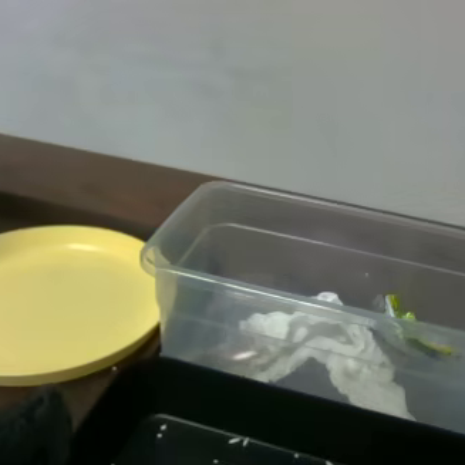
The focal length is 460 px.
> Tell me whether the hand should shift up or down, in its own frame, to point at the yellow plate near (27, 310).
It's down.
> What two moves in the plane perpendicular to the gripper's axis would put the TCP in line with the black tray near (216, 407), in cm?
Go 4.3 cm left and 12.6 cm down.
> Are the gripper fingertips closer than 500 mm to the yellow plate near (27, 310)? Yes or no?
Yes.
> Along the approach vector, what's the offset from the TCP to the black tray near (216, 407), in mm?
I'd say 140 mm.
